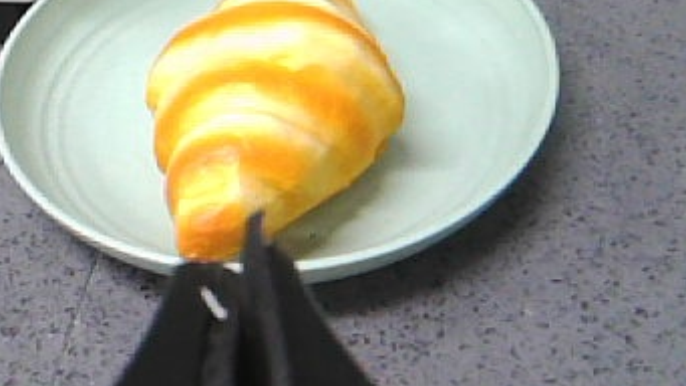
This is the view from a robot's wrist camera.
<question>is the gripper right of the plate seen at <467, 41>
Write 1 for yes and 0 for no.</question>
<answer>0</answer>
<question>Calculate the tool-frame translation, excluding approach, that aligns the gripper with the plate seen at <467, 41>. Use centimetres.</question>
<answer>8.9 cm to the right; 5.2 cm down.</answer>
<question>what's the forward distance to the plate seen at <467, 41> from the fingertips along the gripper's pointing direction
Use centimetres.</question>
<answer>25.4 cm.</answer>
